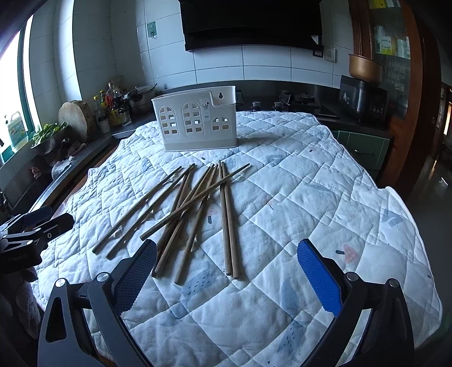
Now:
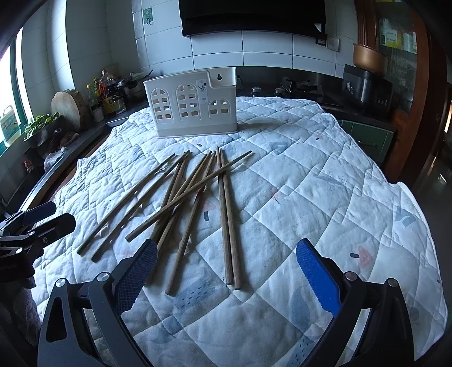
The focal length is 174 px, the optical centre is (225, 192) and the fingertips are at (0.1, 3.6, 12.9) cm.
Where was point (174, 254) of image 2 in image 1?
[182, 251]
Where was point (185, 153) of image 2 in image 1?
[191, 166]
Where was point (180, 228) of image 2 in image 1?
[187, 230]
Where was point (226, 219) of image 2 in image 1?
[226, 222]
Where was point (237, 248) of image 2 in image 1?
[236, 245]
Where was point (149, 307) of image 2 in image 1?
[159, 295]
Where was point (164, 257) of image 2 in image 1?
[173, 253]
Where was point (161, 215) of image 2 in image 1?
[170, 219]
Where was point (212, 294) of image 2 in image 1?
[214, 283]
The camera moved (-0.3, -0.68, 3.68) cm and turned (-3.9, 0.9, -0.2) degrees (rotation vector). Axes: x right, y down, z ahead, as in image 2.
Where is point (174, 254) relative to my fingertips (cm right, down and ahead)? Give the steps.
Match in image 1: (182, 251)
Lens distortion: small
Corrected for the turn = (182, 251) rotated by (3.9, -0.9, 0.2) degrees = (180, 238)
Disparity in y = 238 - 254 = -16 px
Pixels from centre = 238 - 192 = 46 px
Depth = (focal length × move down - pixels from centre × move ahead) / disparity = (174 × (-0.68) - 46 × 3.68) / (-16) = (-118.32 - 169.28) / (-16) = -287.6 / (-16) = 18.0 cm
Right of the camera ≈ -5.6 cm
Down from the camera ≈ 6.9 cm
Offset = (right, down, depth) - fingertips = (-5.6, 6.9, 18.0) - (0.1, 3.6, 12.9) = (-5.7, 3.3, 5.1) cm
Between the fingers? no
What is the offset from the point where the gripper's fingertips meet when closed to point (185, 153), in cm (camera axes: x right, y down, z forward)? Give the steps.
Match in image 1: (191, 166)
Lens distortion: small
Corrected for the turn = (191, 166) rotated by (3.9, -0.9, 0.2) degrees = (188, 154)
Disparity in x = 188 - 185 = 3 px, too small to triangulate
Estimated depth ≈ 29.7 cm
Right of the camera ≈ -7.0 cm
Down from the camera ≈ -6.9 cm
Offset = (right, down, depth) - fingertips = (-7.0, -6.9, 29.7) - (0.1, 3.6, 12.9) = (-7.1, -10.5, 16.8) cm
Between the fingers? no
